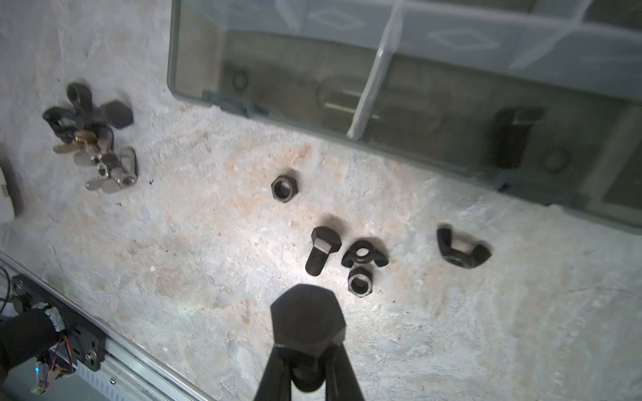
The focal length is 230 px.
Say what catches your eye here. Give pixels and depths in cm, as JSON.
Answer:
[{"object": "case", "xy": [264, 52], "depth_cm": 18.8}]

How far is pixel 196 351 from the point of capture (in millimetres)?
289

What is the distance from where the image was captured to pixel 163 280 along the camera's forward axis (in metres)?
0.28

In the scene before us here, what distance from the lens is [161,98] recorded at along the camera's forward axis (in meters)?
0.23

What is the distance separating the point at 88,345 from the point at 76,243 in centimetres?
15.0

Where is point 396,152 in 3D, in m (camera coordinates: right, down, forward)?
(0.066, -0.045, 0.172)

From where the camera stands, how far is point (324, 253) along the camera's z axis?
192mm

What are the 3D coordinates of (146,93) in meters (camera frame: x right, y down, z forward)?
(-0.171, -0.120, 0.235)

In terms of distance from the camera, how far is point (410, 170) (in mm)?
174

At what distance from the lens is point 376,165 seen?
18.1 centimetres

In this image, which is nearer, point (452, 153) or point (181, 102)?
point (452, 153)

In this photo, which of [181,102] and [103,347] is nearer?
[181,102]

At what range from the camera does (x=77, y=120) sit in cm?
24.8

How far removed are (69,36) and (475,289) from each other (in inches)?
18.57

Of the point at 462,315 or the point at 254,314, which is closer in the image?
the point at 462,315

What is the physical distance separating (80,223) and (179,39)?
0.972 feet

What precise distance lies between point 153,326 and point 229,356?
0.12 metres

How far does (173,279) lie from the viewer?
27.6cm
